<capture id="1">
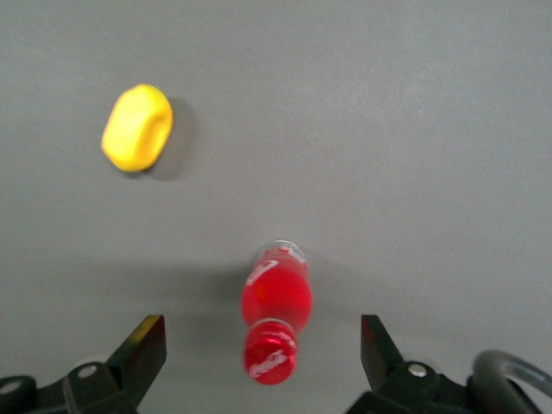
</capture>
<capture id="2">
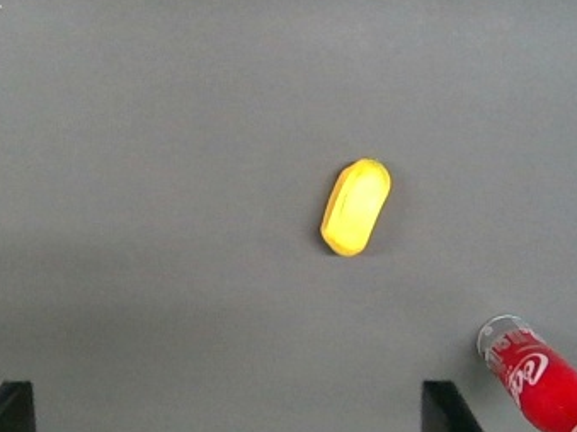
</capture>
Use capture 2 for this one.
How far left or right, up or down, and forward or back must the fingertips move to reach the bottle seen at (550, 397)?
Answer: 0.215 m right / 0.149 m down / 0.296 m forward.
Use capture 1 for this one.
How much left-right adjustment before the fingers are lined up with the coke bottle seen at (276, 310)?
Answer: 0.007 m right.
